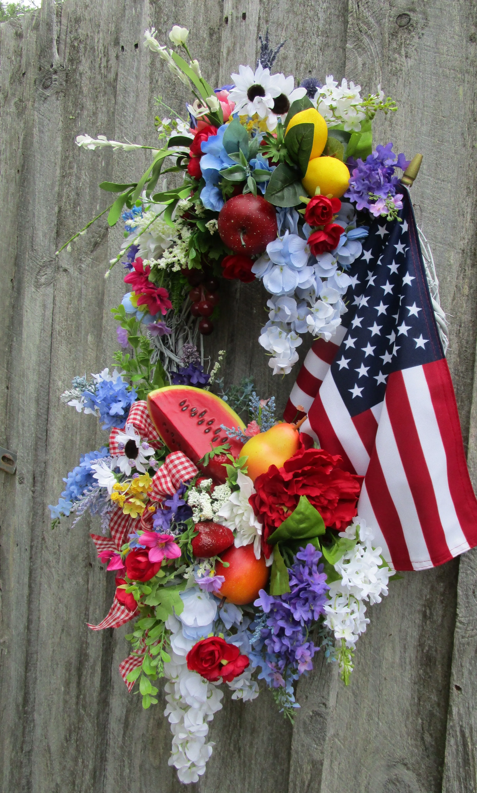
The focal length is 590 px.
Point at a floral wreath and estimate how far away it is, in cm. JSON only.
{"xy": [227, 481], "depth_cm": 68.6}
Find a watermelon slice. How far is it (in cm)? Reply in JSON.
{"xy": [194, 424], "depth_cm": 72.9}
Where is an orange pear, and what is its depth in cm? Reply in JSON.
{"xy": [270, 449], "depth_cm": 67.8}
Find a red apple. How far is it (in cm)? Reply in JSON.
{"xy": [247, 223], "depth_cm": 67.0}
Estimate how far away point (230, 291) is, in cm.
85.4
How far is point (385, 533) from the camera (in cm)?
68.8
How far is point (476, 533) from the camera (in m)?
0.672
